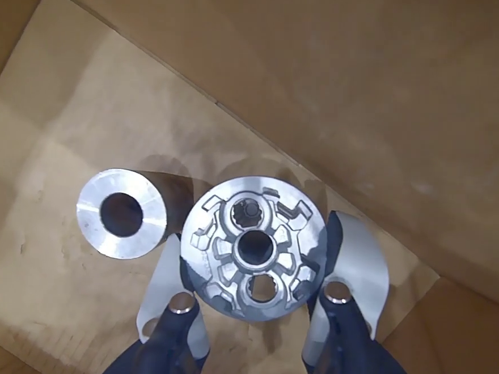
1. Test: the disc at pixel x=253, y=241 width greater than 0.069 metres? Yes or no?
No
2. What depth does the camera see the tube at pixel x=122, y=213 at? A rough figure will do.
Around 12 centimetres
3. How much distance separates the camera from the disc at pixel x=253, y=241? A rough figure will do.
Around 10 centimetres
